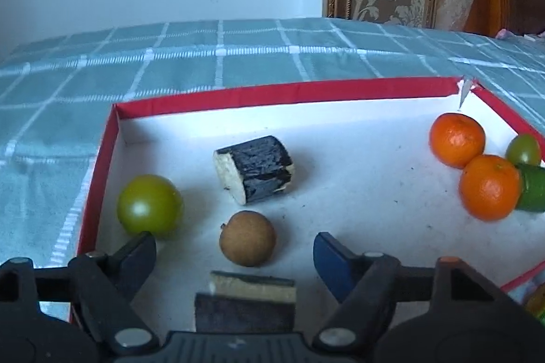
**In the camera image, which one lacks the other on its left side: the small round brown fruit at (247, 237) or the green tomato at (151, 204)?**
the green tomato

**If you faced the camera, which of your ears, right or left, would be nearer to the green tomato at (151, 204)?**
right

